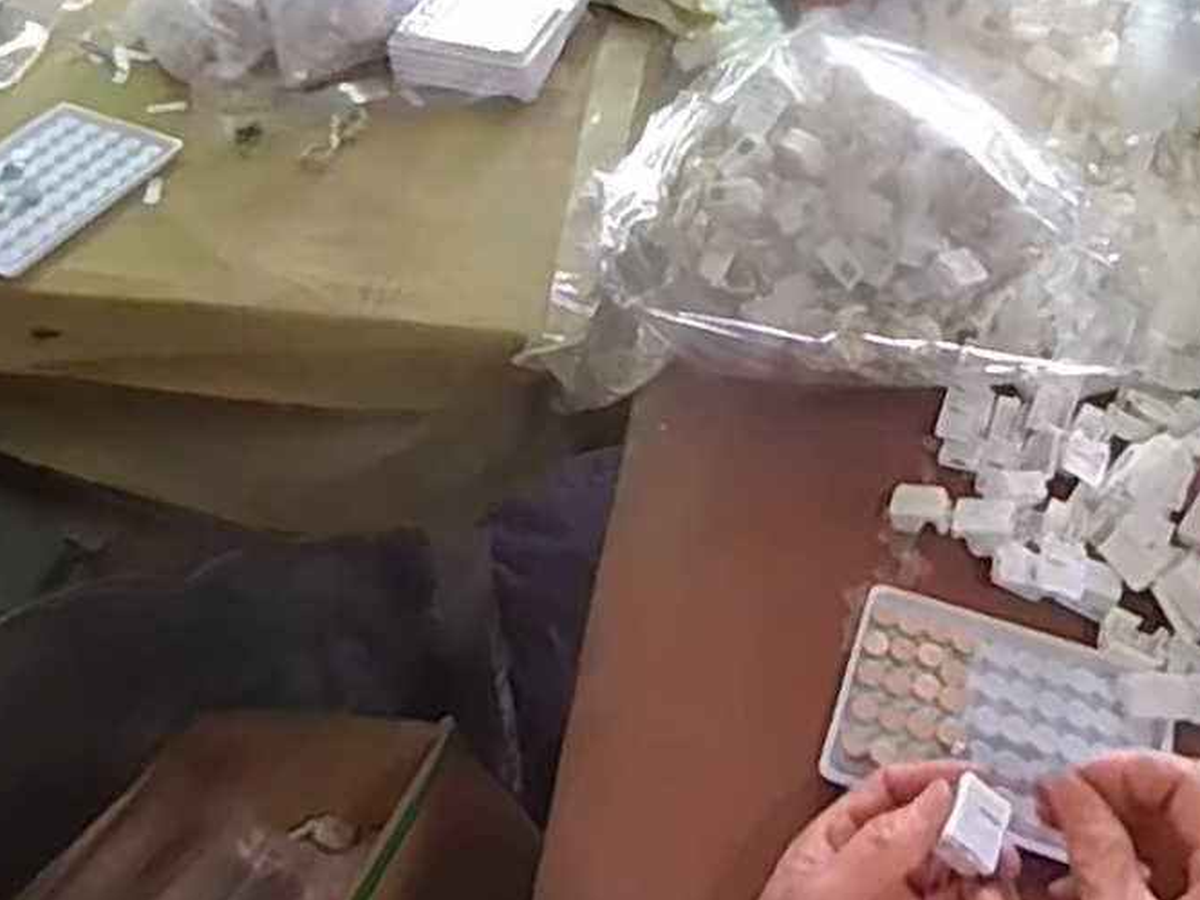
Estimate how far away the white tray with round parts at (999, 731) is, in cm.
49.8
